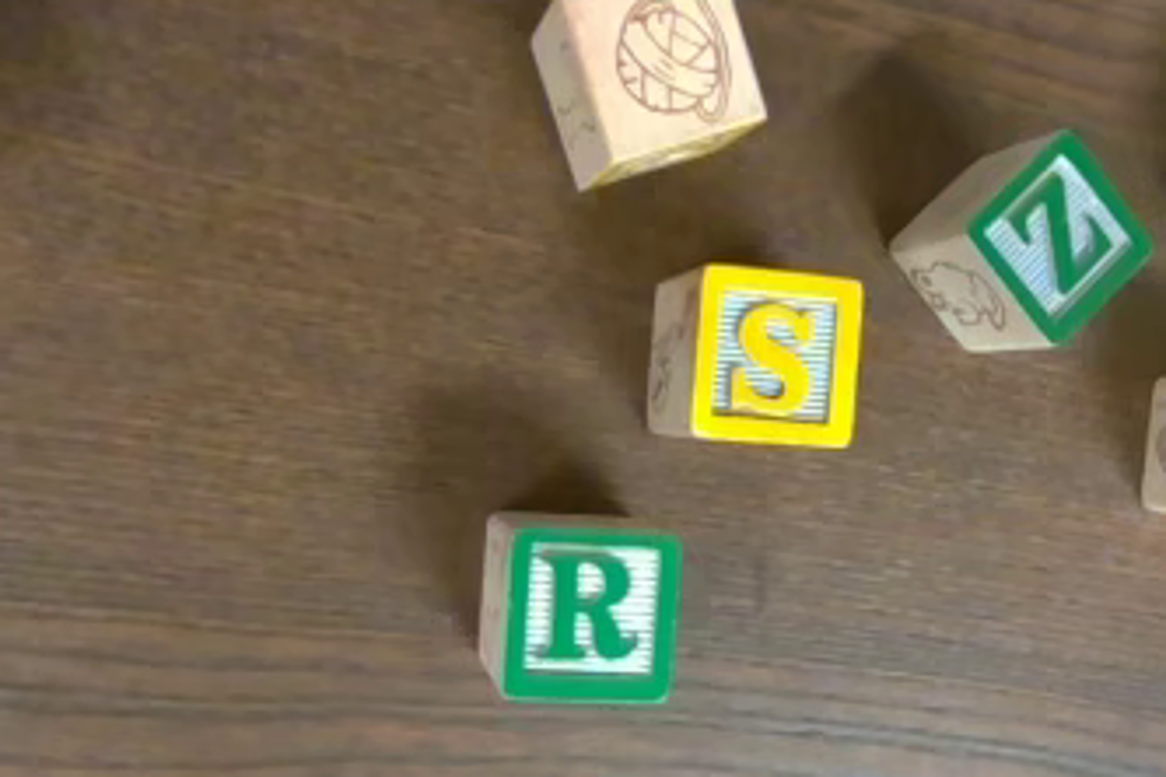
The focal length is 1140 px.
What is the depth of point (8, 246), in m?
0.20
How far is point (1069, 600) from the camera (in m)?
0.25
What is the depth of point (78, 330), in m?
0.21
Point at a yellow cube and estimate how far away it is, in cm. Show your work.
Location: (758, 327)
Edges: (747, 443), (763, 272)
Size in the image = sqrt((763 - 747)^2 + (443 - 272)^2) = 172 px
Actual size: about 3.0 cm
Depth = focal length * actual size / size in the image = 1140 * 3.0 / 172 = 19.9 cm
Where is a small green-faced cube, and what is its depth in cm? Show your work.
Location: (579, 572)
Edges: (575, 703), (585, 518)
Size in the image = sqrt((585 - 575)^2 + (703 - 518)^2) = 185 px
Actual size: about 3.2 cm
Depth = focal length * actual size / size in the image = 1140 * 3.2 / 185 = 19.7 cm
